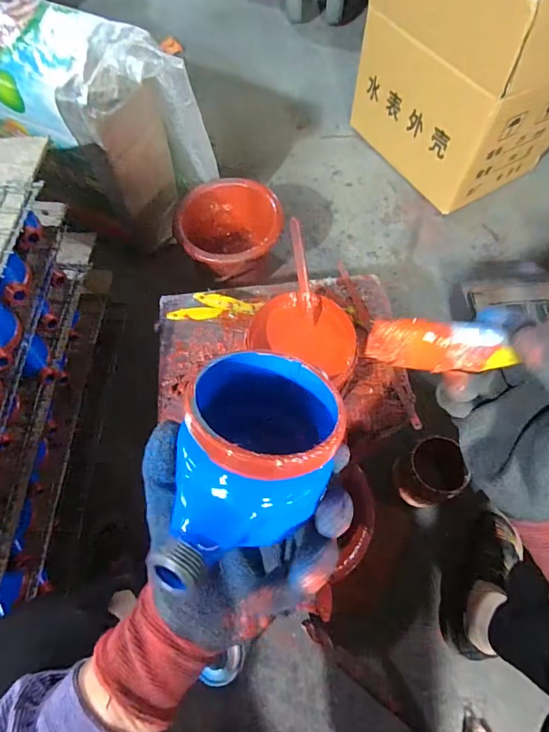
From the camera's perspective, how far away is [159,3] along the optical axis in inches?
59.59

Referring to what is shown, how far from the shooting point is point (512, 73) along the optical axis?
712mm

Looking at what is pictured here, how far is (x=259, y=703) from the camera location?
616mm

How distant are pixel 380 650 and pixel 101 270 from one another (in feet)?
2.77

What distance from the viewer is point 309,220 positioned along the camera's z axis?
40.34 inches

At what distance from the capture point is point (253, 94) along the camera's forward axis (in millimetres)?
1215

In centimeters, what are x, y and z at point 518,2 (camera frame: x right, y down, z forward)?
(37.0, -55.0, 63.1)

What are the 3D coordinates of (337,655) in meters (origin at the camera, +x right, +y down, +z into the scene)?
(0.096, 0.437, 0.630)

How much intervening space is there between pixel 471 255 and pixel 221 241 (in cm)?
57.2

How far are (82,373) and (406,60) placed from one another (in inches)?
35.83

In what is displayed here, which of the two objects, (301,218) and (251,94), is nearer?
(301,218)

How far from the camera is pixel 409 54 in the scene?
856 millimetres

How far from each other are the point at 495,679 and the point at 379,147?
1.13 metres

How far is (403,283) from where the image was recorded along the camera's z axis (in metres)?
0.92

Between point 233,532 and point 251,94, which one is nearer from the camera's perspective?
point 233,532

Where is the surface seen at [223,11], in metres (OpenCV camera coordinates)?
(-0.181, -1.251, 1.472)

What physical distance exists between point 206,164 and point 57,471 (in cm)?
65.6

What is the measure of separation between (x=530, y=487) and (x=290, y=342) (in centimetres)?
36.3

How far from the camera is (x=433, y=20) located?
2.514 ft

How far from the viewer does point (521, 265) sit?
0.94 metres

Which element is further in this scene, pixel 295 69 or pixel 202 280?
pixel 295 69

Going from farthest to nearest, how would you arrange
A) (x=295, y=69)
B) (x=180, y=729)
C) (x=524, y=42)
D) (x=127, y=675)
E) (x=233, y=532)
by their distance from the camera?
1. (x=295, y=69)
2. (x=524, y=42)
3. (x=180, y=729)
4. (x=127, y=675)
5. (x=233, y=532)

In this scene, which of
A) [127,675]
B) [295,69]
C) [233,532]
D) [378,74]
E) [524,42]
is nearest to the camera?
[233,532]
